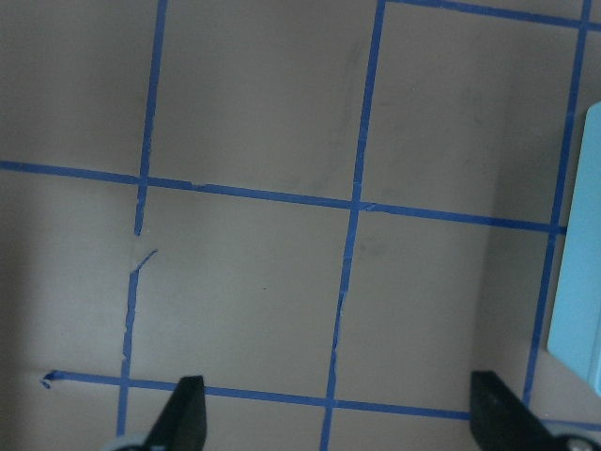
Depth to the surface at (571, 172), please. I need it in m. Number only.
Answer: 0.509
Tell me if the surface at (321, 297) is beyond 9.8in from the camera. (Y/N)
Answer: Y
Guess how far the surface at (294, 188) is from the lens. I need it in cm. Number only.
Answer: 50.3
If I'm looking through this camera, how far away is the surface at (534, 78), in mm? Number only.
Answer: 500
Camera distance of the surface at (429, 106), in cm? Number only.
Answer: 50.0
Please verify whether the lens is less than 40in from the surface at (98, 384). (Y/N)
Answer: Y
